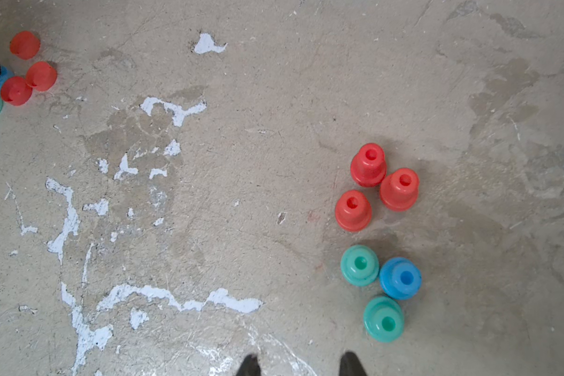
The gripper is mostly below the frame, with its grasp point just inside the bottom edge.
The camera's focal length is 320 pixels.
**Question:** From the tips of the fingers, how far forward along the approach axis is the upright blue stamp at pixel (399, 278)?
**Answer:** 9 cm

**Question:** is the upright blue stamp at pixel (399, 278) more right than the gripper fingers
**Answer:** yes

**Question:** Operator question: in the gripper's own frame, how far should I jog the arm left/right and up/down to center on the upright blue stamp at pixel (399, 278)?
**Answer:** right: 6 cm, then down: 4 cm

